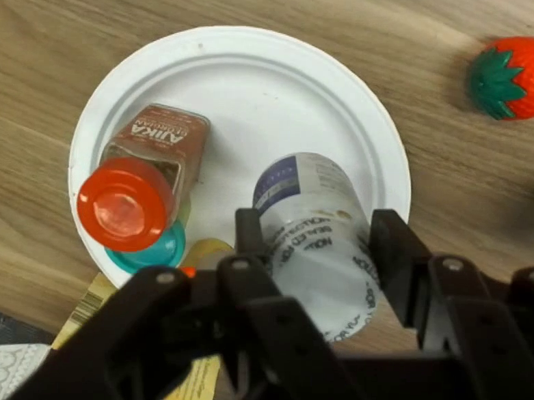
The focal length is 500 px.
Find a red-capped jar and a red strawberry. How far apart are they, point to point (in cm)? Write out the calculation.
Red-capped jar: at (158, 160), depth ~ 24.5 cm
Red strawberry: at (532, 78), depth ~ 24.3 cm
Offset in the image plane ~ 18.6 cm
Depth offset = 24.5 - 24.3 = 0.2 cm
Distance = sqrt(offset in the image plane**2 + depth offset**2) = sqrt(18.6**2 + 0.2**2) = 18.6 cm
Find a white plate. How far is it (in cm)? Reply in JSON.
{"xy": [265, 88], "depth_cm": 30.6}
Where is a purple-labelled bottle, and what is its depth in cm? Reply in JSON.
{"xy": [323, 244], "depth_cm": 15.2}
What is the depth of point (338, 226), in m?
0.159
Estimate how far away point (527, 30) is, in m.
0.274
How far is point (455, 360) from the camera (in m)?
0.092
